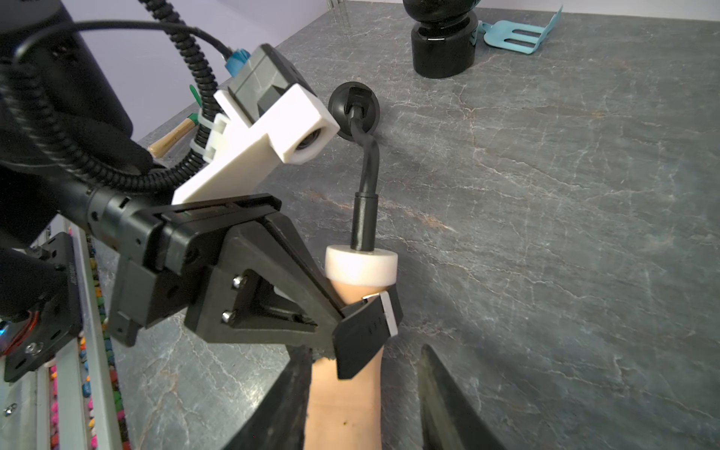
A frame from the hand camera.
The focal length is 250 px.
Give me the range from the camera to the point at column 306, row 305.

13.3 cm

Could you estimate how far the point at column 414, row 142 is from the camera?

31.4 cm

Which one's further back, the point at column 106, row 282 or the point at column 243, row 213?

The point at column 106, row 282

